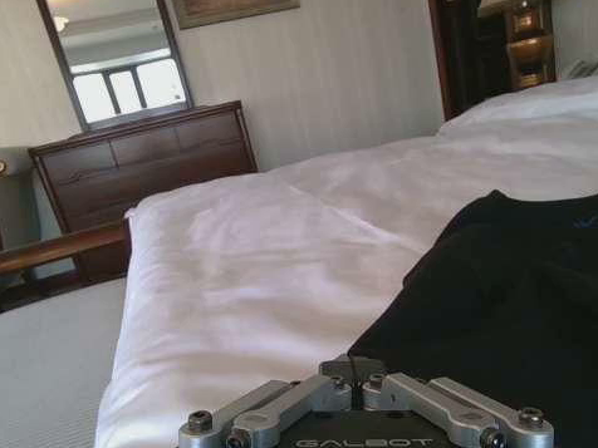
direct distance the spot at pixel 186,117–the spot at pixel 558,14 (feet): 6.6
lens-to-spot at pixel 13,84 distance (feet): 9.9
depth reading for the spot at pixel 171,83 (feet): 10.6
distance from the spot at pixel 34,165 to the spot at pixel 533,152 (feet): 8.6
